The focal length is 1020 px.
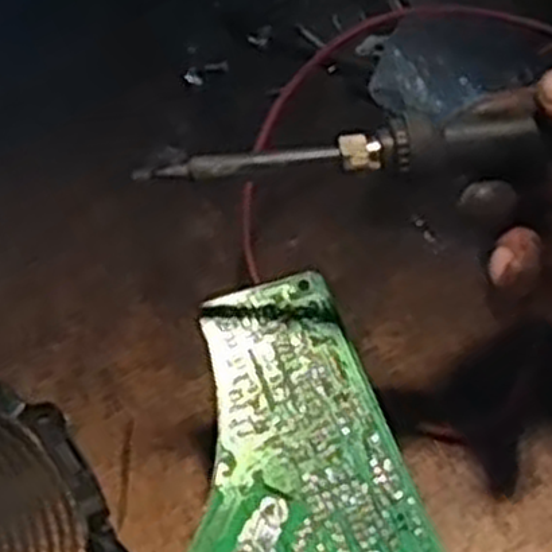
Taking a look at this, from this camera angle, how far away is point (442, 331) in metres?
0.387

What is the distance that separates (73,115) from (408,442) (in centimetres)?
23.9

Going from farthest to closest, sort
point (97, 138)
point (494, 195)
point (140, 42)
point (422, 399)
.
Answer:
point (140, 42) → point (97, 138) → point (422, 399) → point (494, 195)

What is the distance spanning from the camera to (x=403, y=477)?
1.028 ft

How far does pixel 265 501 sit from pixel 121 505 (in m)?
0.068

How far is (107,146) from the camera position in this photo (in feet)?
1.547

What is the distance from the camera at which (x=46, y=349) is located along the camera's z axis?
1.317 feet

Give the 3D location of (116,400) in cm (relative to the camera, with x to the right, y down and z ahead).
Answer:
(-5.7, 4.5, 38.3)

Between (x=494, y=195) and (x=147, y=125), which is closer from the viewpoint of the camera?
(x=494, y=195)

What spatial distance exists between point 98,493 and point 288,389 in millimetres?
74

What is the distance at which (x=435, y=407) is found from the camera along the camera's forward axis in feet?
1.196

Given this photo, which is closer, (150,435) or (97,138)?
(150,435)

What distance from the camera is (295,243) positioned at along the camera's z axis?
423mm

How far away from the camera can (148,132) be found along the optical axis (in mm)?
475

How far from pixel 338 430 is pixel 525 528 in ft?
0.241

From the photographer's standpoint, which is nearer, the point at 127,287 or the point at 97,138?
the point at 127,287

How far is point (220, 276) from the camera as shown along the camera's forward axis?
0.413 meters

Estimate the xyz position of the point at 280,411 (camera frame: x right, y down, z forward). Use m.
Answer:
(0.002, 0.042, 0.320)

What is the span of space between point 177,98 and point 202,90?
0.51 inches

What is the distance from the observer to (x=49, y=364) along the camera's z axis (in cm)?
39.6

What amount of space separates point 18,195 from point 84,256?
0.048 meters

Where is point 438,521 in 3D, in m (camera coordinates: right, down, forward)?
(0.054, 0.081, 0.338)

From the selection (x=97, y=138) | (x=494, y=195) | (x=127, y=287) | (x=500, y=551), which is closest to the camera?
(x=494, y=195)
